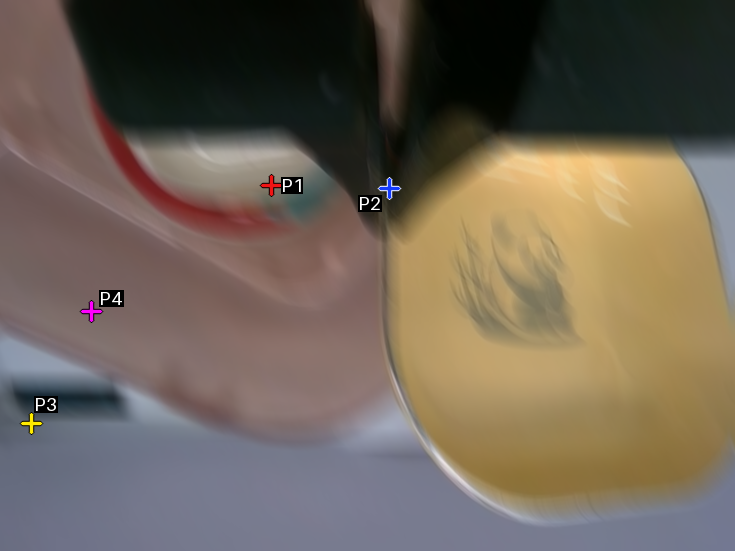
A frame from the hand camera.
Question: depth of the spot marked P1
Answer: Approximately 34.3 centimeters.

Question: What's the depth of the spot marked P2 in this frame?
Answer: Approximately 11.3 centimeters.

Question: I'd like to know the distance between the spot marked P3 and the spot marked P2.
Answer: Approximately 56.8 centimeters.

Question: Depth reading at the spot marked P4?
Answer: Approximately 43.1 centimeters.

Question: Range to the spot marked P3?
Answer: Approximately 49.2 centimeters.

